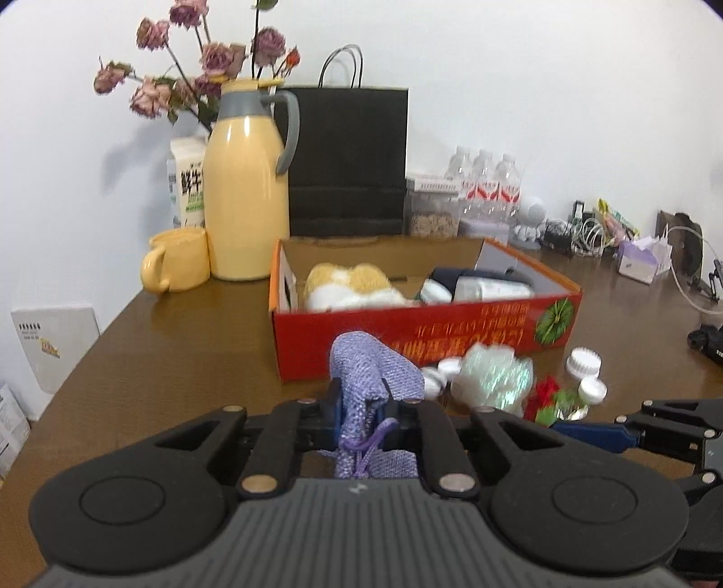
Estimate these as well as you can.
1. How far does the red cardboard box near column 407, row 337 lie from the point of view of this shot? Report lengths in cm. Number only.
28.5
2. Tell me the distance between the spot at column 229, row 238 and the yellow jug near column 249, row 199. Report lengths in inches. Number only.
2.6
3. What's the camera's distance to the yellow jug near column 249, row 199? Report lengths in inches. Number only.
18.0
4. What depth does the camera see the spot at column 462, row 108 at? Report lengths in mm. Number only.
673
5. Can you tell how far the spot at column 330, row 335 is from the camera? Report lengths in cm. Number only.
26.8
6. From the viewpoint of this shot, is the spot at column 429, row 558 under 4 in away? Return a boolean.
True
